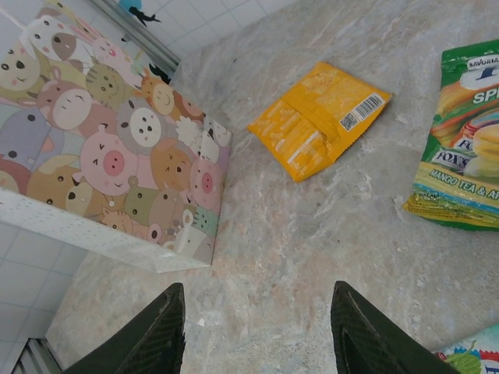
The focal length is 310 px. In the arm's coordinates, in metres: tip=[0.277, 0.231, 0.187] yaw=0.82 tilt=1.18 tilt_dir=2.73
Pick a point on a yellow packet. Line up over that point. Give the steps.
Yellow packet: pixel (320, 118)
Going straight down, the gripper lands at: (422, 352)
Gap right in the picture ~ -0.032 m
Gap up in the picture ~ 0.228 m
Picture right, in the arm's axes = (cos(yaw), sin(yaw)) = (cos(0.82), sin(0.82)) = (0.682, 0.731)
Picture up, in the arm's axes = (-sin(yaw), cos(yaw)) = (-0.731, 0.682)
Move = gap right * picture right + gap up * picture up = -0.032 * (0.682, 0.731) + 0.228 * (-0.731, 0.682) = (-0.188, 0.132) m
Target = tip + move = (0.277, 0.231) + (-0.188, 0.132) = (0.089, 0.363) m
Distance to move = sqrt((-0.188)**2 + 0.132**2) = 0.230 m
Lined up to begin with (within 0.02 m)? 0.230 >= 0.02, so no
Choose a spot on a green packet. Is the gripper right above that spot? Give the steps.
Green packet: pixel (463, 163)
Going straight down, the gripper lands at: (422, 352)
Gap right in the picture ~ 0.068 m
Gap up in the picture ~ 0.112 m
Picture right, in the arm's axes = (cos(yaw), sin(yaw)) = (cos(0.82), sin(0.82)) = (0.682, 0.731)
Picture up, in the arm's axes = (-sin(yaw), cos(yaw)) = (-0.731, 0.682)
Move = gap right * picture right + gap up * picture up = 0.068 * (0.682, 0.731) + 0.112 * (-0.731, 0.682) = (-0.035, 0.126) m
Target = tip + move = (0.277, 0.231) + (-0.035, 0.126) = (0.242, 0.357) m
Distance to move = sqrt((-0.035)**2 + 0.126**2) = 0.131 m
Lined up (within 0.02 m)? 0.131 >= 0.02, so no
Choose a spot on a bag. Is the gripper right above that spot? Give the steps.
Bag: pixel (118, 163)
Going straight down, the gripper lands at: (422, 352)
Gap right in the picture ~ -0.200 m
Gap up in the picture ~ 0.170 m
Picture right, in the arm's axes = (cos(yaw), sin(yaw)) = (cos(0.82), sin(0.82)) = (0.682, 0.731)
Picture up, in the arm's axes = (-sin(yaw), cos(yaw)) = (-0.731, 0.682)
Move = gap right * picture right + gap up * picture up = -0.200 * (0.682, 0.731) + 0.170 * (-0.731, 0.682) = (-0.261, -0.030) m
Target = tip + move = (0.277, 0.231) + (-0.261, -0.030) = (0.016, 0.201) m
Distance to move = sqrt((-0.261)**2 + (-0.030)**2) = 0.263 m
Lined up (within 0.02 m)? 0.263 >= 0.02, so no
